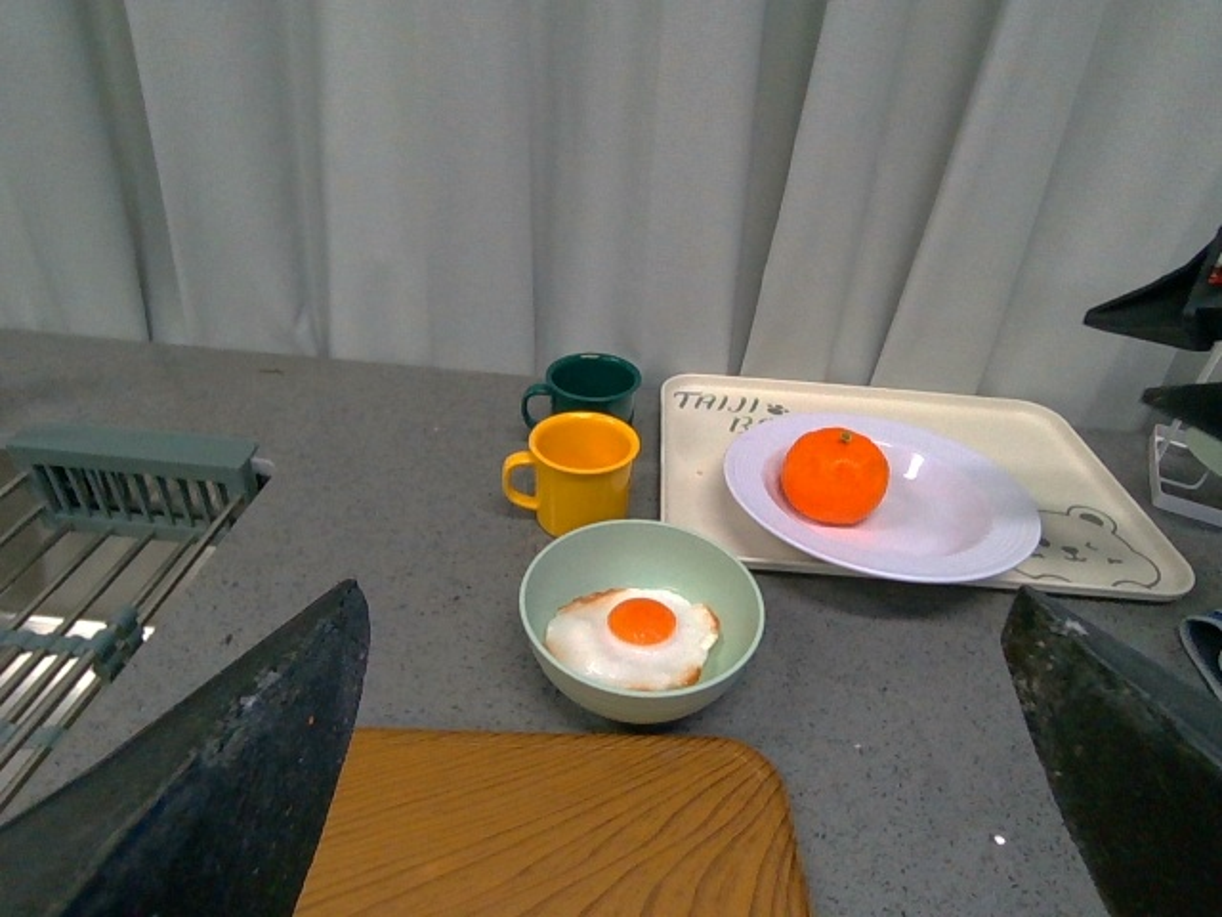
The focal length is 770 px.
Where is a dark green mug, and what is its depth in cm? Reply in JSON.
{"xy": [587, 390], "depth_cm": 63.9}
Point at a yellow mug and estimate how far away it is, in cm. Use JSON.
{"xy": [571, 472], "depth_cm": 50.5}
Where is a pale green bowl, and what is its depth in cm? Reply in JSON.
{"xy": [642, 705], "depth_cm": 37.5}
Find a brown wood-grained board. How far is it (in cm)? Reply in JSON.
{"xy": [552, 833], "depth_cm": 34.8}
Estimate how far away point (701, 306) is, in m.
0.70
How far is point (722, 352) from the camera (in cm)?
72.8
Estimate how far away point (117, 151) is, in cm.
69.6
